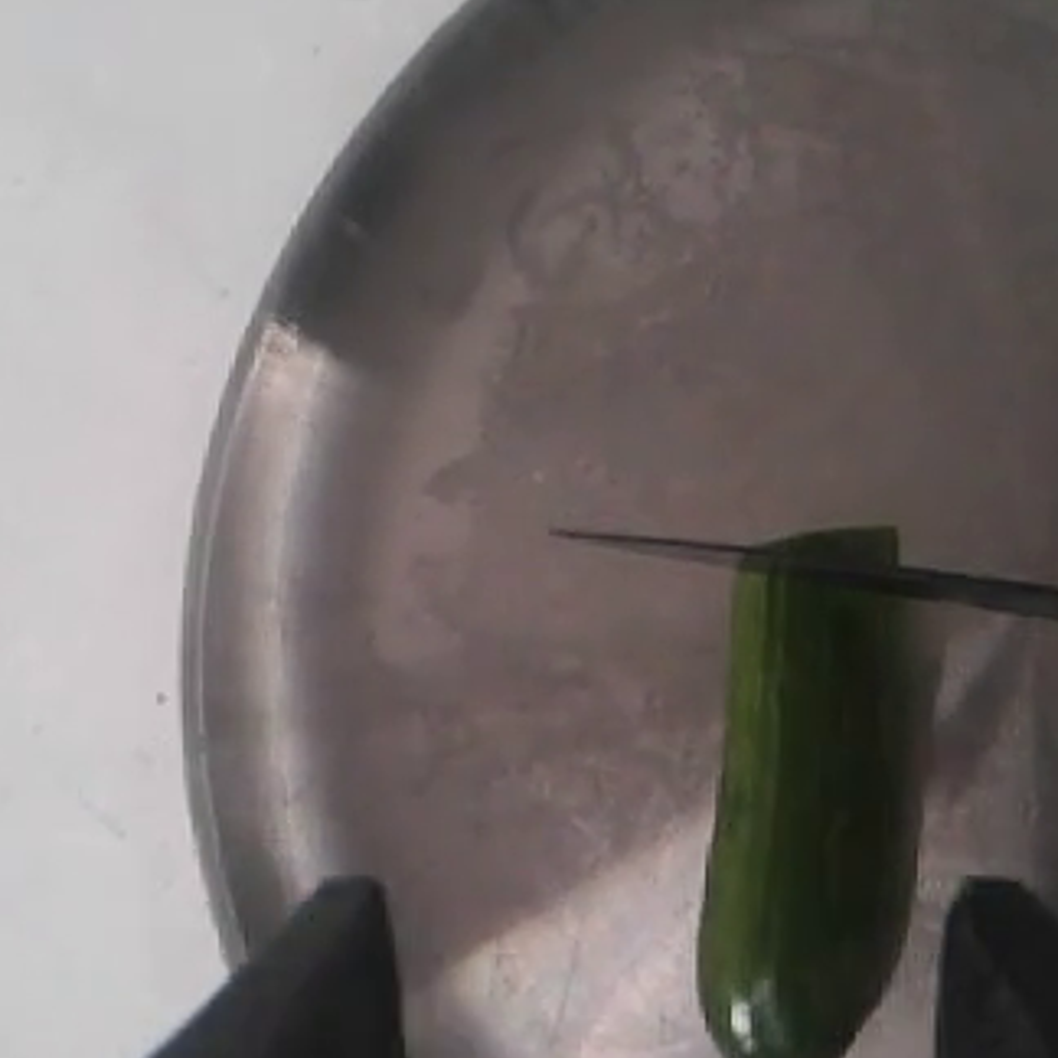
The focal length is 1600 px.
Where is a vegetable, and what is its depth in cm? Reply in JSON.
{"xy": [808, 876], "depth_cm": 20.8}
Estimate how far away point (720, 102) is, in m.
0.263
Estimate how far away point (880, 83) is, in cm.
25.8
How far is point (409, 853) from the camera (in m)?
0.250
